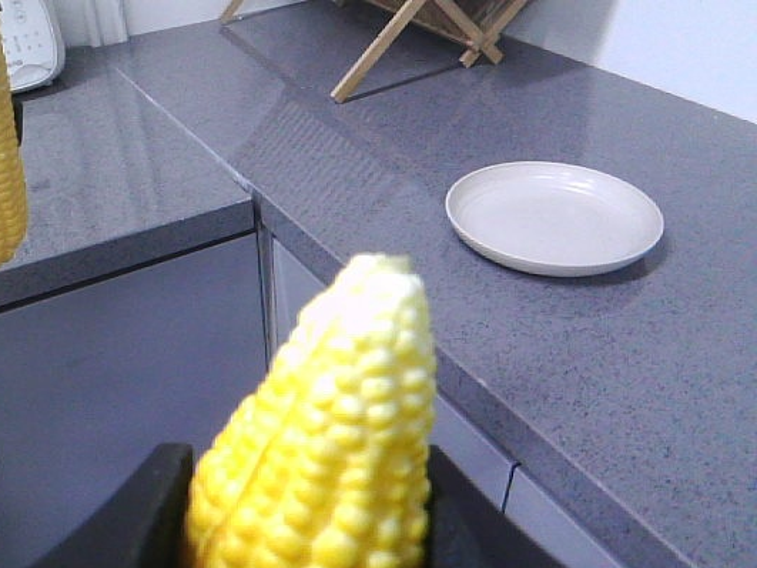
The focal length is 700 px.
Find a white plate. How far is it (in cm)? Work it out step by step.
Position in the image: (539, 217)
Endpoints: (451, 219), (662, 219)
Size in the image = 662 - 451 = 211 px
Real size ≈ 20.6 cm
Depth = focal length × real size / size in the image = 700 × 20.6 / 211 = 68.3 cm
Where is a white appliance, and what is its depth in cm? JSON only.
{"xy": [30, 29], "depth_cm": 101.4}
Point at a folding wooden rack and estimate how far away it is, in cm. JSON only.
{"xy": [474, 24], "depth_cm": 106.1}
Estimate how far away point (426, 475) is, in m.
0.104
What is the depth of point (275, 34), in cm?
126.6
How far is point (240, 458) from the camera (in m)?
0.098
